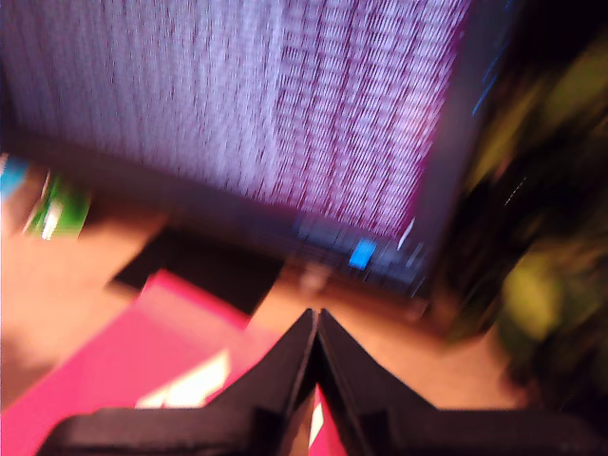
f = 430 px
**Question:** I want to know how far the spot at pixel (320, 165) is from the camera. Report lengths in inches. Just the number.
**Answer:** 14.2

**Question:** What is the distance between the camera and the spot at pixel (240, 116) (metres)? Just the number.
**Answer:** 0.368

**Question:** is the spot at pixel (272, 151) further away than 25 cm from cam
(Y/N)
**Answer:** Y

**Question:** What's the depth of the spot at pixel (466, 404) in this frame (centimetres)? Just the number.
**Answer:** 45.5

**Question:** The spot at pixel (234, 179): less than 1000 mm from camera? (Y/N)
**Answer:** Y

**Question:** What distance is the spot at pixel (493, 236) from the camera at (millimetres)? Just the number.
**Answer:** 429

